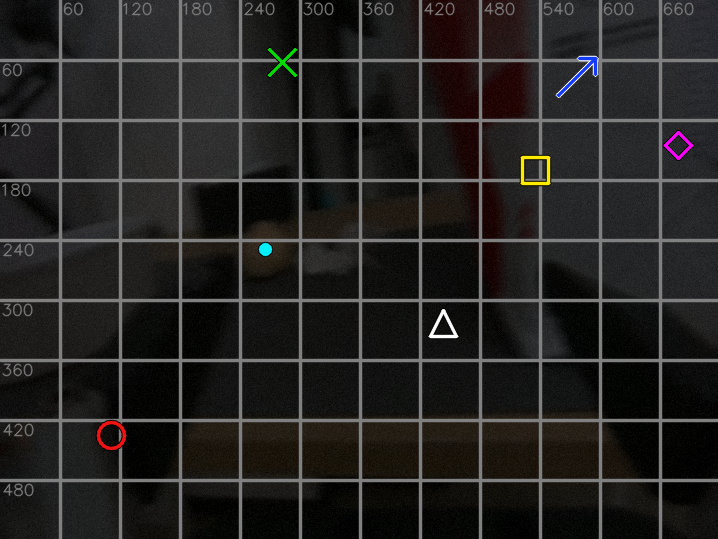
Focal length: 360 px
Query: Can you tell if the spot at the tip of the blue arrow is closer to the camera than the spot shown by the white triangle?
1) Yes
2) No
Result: 1) Yes
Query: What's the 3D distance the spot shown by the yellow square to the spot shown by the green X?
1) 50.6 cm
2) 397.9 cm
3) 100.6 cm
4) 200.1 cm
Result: 3) 100.6 cm
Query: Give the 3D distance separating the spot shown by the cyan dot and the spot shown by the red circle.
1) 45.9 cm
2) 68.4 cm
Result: 1) 45.9 cm
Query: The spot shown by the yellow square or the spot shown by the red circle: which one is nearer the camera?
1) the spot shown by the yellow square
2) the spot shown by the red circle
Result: 2) the spot shown by the red circle
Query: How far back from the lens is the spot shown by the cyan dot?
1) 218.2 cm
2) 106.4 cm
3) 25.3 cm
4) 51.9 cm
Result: 4) 51.9 cm
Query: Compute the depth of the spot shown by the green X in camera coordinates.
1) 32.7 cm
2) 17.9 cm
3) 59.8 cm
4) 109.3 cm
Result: 4) 109.3 cm
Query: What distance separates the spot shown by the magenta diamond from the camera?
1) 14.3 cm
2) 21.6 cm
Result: 2) 21.6 cm
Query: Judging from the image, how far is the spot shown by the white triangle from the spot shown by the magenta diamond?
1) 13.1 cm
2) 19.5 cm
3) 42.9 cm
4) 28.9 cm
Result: 2) 19.5 cm
